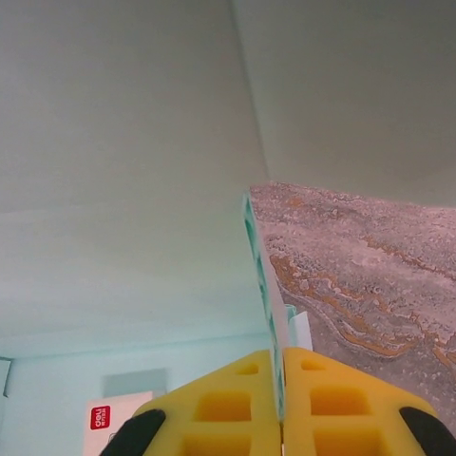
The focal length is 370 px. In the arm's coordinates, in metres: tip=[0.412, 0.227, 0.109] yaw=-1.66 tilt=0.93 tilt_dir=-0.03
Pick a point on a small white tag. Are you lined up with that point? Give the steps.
Small white tag: at (105, 423)
Spot straight below the gripper: (297, 392)
Error right in the image ≈ -0.085 m
Error up in the image ≈ -0.013 m
Image right, in the arm's axes = (cos(yaw), sin(yaw)) = (cos(-1.66), sin(-1.66)) = (-0.089, -0.996)
Image up, in the arm's axes = (-sin(yaw), cos(yaw)) = (0.996, -0.089)
Move = error right × image right + error up × image up = -0.085 × (-0.089, -0.996) + (-0.013) × (0.996, -0.089) = (-0.005, 0.086) m
Target = tip + move = (0.412, 0.227) + (-0.005, 0.086) = (0.407, 0.313) m
Length of the move = √((-0.005)² + 0.086²) = 0.086 m
Lined up (within 0.02 m)? 0.086 ≥ 0.02, so no
